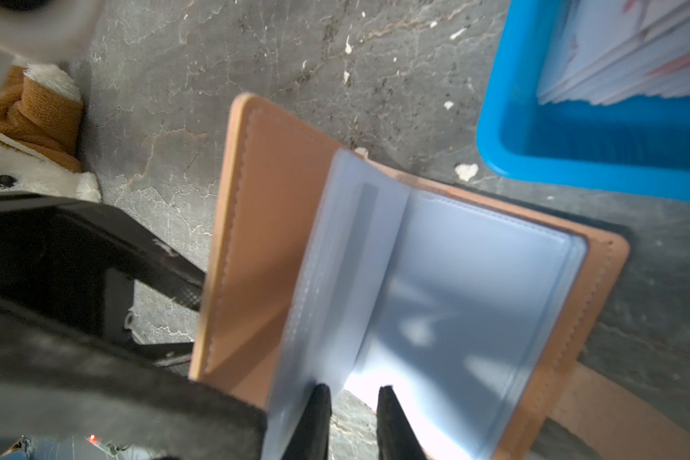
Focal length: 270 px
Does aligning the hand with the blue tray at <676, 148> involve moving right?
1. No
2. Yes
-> 2. Yes
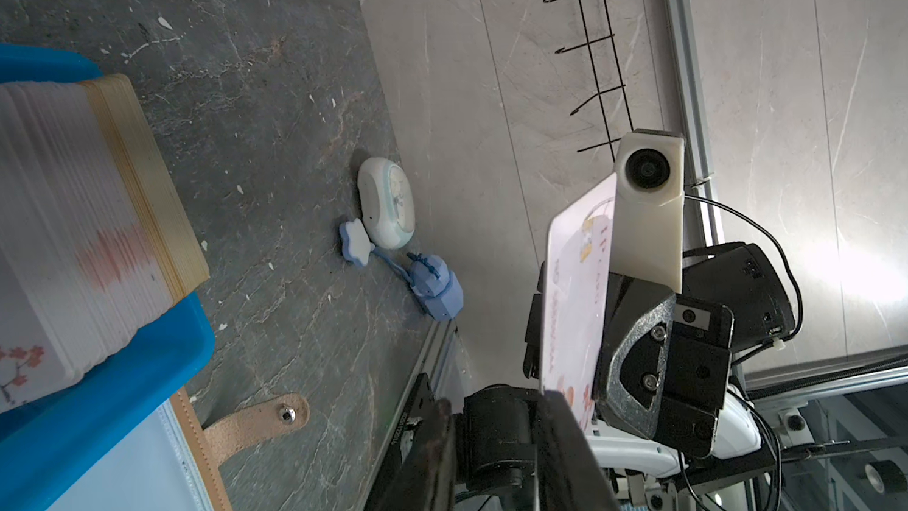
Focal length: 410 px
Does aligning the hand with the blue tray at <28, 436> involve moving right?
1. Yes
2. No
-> 2. No
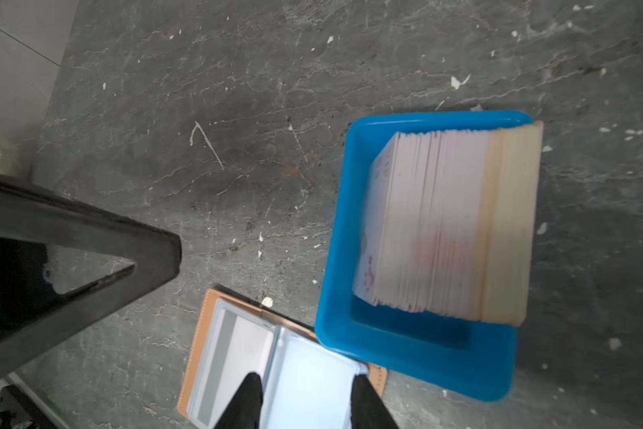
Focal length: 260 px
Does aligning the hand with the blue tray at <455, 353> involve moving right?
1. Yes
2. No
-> 1. Yes
